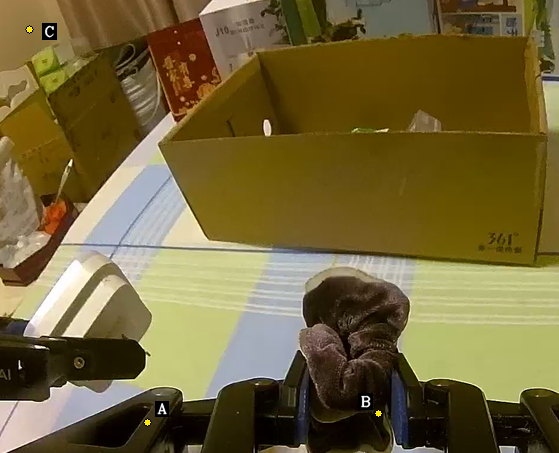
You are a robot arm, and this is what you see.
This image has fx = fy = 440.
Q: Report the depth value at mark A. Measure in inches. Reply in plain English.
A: Close to 3.0 inches.
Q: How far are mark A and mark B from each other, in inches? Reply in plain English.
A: That's roughly 2.6 inches.
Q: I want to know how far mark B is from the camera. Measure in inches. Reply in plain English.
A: Mark B sits about 4.4 inches away.
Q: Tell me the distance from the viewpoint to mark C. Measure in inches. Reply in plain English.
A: 66.7 inches from the camera.
